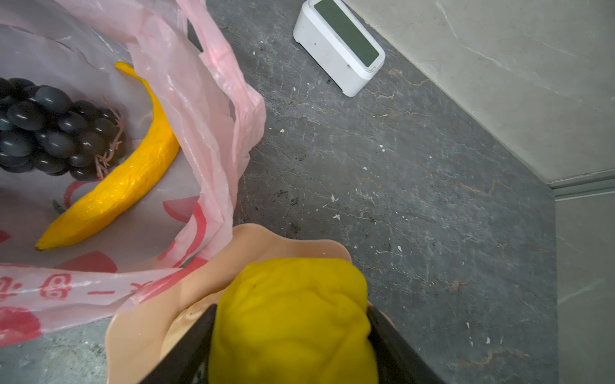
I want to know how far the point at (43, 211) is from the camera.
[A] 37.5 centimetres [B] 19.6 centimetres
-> B
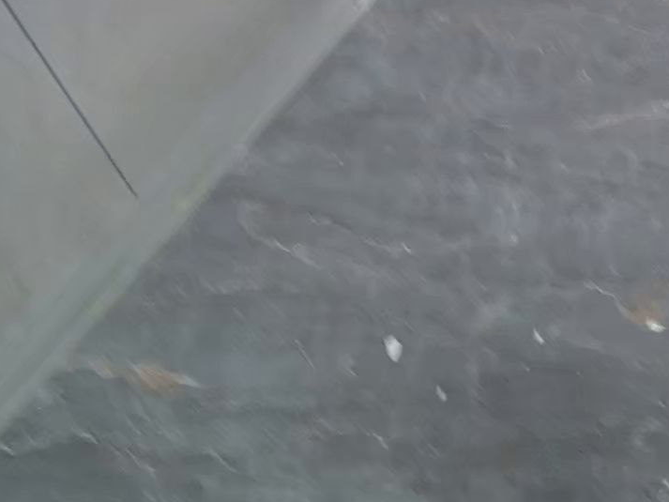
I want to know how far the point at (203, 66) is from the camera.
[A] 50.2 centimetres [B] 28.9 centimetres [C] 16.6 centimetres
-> A
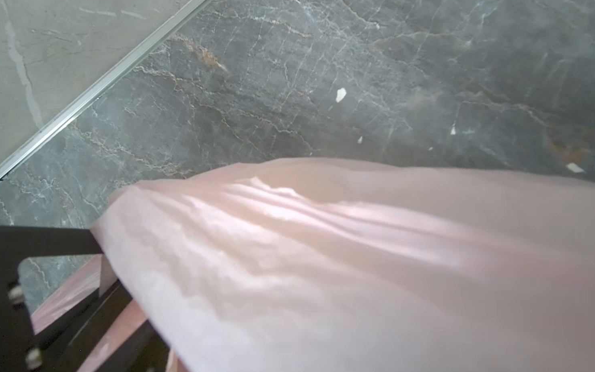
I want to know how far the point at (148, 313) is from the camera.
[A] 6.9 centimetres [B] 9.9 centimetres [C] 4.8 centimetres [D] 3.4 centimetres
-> B
